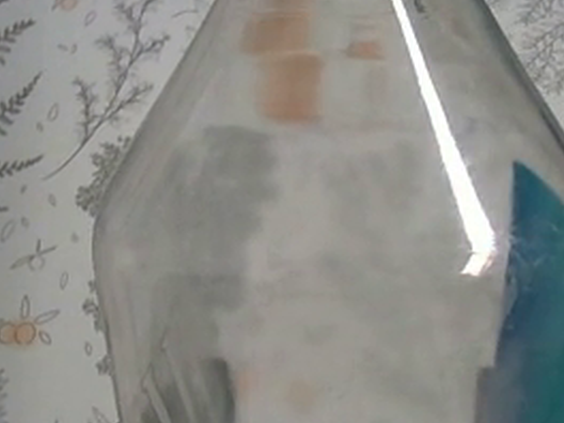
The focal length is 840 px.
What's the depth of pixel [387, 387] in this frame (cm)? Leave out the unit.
7.4
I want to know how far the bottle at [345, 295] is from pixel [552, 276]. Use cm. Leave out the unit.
2.0
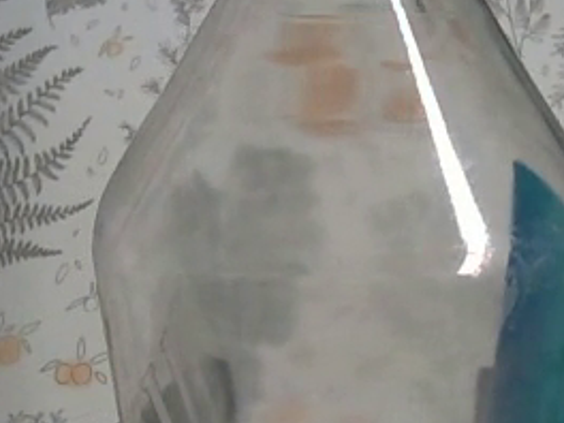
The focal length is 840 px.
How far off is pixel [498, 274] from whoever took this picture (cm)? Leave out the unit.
7.5
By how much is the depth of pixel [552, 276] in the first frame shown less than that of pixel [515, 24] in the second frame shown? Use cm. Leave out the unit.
32.9
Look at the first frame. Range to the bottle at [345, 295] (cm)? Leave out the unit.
7.3
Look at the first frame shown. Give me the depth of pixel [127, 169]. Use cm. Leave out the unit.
8.5
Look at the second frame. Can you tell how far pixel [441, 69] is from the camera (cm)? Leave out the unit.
7.9
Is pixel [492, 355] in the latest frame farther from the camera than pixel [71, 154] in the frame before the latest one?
no
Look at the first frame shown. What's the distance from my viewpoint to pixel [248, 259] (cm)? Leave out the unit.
7.4
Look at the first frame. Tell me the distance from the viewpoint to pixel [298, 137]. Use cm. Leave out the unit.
7.5
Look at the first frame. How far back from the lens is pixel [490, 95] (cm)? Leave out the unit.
7.8
